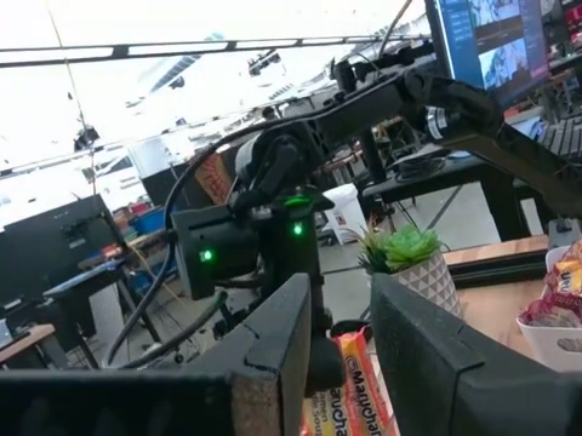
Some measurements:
Please give distance of point (x=523, y=287) from point (x=4, y=285). I need it in feet. Leave out the unit.
=> 10.5
how far apart point (x=262, y=70) and point (x=375, y=172)
I need it in feet. Leave out the unit.
=> 14.1
Need depth of point (x=152, y=230) from the camera. I need it in feet. Leave out the unit.
=> 15.8
Does point (x=4, y=285) appear deeper in the image than point (x=262, y=70)?
=> No.
From this vantage point, how far off is point (x=211, y=185)? I need it in feet. Leave out the unit.
=> 20.1
Work out how far point (x=523, y=287) is from the camera's viewpoint. I need it in feet. Leave out the unit.
=> 2.1
distance camera point (x=537, y=73)
I need it in feet. Leave out the unit.
=> 3.9
